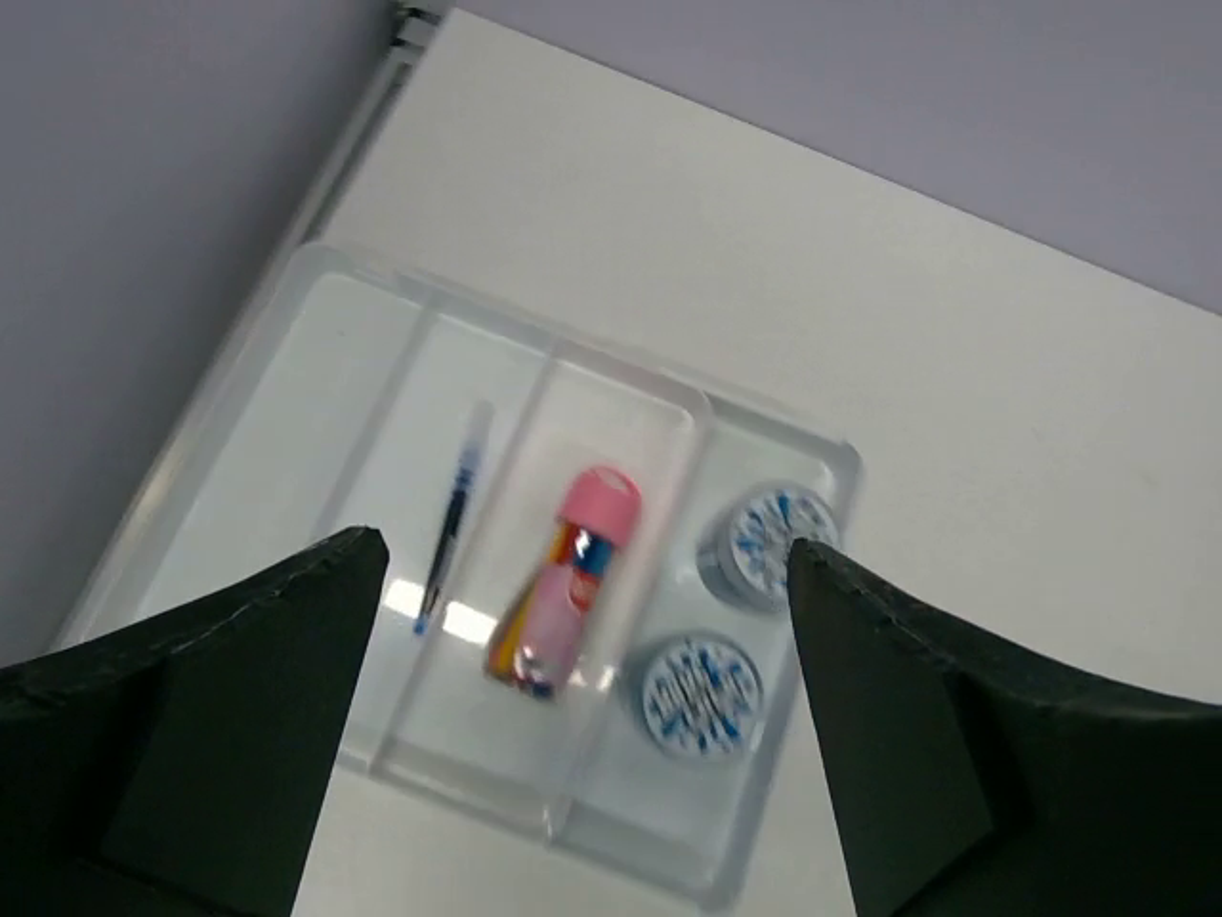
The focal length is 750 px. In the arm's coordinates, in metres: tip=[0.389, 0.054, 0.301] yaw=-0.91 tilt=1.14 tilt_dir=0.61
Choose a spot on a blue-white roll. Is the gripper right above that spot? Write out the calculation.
Blue-white roll: pixel (701, 692)
Going straight down, the gripper lands at: (551, 616)
Error right in the picture ≈ 0.075 m
Error up in the picture ≈ -0.038 m
Picture right, in the arm's axes = (cos(yaw), sin(yaw)) = (cos(-0.91), sin(-0.91)) = (0.614, -0.790)
Picture up, in the arm's axes = (-sin(yaw), cos(yaw)) = (0.790, 0.614)
Move = error right · picture right + error up · picture up = 0.075 · (0.614, -0.790) + (-0.038) · (0.790, 0.614) = (0.016, -0.083) m
New position = tip + move = (0.389, 0.054) + (0.016, -0.083) = (0.405, -0.029) m
Length of the move = √(0.016² + (-0.083)²) = 0.085 m
Lined up (within 0.02 m)? 0.085 ≥ 0.02, so no
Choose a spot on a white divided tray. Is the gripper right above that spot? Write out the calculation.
White divided tray: pixel (325, 425)
Going straight down, the gripper lands at: (551, 616)
Error right in the picture ≈ -0.137 m
Error up in the picture ≈ 0.113 m
Picture right, in the arm's axes = (cos(yaw), sin(yaw)) = (cos(-0.91), sin(-0.91)) = (0.614, -0.790)
Picture up, in the arm's axes = (-sin(yaw), cos(yaw)) = (0.790, 0.614)
Move = error right · picture right + error up · picture up = -0.137 · (0.614, -0.790) + 0.113 · (0.790, 0.614) = (0.005, 0.178) m
New position = tip + move = (0.389, 0.054) + (0.005, 0.178) = (0.394, 0.232) m
Length of the move = √(0.005² + 0.178²) = 0.178 m
Lined up (within 0.02 m)? 0.178 ≥ 0.02, so no
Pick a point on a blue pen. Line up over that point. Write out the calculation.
Blue pen: pixel (482, 419)
Going straight down, the gripper lands at: (551, 616)
Error right in the picture ≈ -0.045 m
Error up in the picture ≈ 0.120 m
Picture right, in the arm's axes = (cos(yaw), sin(yaw)) = (cos(-0.91), sin(-0.91)) = (0.614, -0.790)
Picture up, in the arm's axes = (-sin(yaw), cos(yaw)) = (0.790, 0.614)
Move = error right · picture right + error up · picture up = -0.045 · (0.614, -0.790) + 0.120 · (0.790, 0.614) = (0.067, 0.109) m
New position = tip + move = (0.389, 0.054) + (0.067, 0.109) = (0.456, 0.163) m
Length of the move = √(0.067² + 0.109²) = 0.128 m
Lined up to begin with (within 0.02 m)? 0.128 ≥ 0.02, so no
